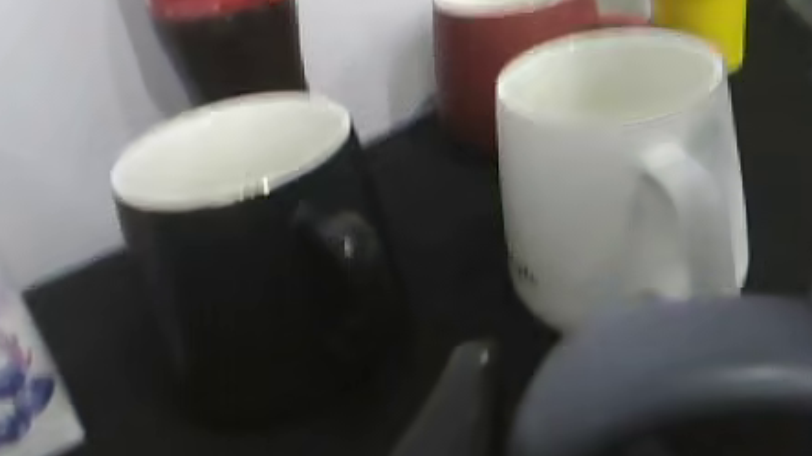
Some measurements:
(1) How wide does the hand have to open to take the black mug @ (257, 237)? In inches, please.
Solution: about 3.1 inches
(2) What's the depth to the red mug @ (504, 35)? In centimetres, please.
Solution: about 42.4 centimetres
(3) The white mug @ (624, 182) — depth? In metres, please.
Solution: about 0.286 metres
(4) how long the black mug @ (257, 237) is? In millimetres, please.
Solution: about 118 millimetres
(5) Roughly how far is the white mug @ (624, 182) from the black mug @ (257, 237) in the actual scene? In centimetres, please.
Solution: about 11.5 centimetres
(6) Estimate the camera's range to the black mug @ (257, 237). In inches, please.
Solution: about 10.9 inches
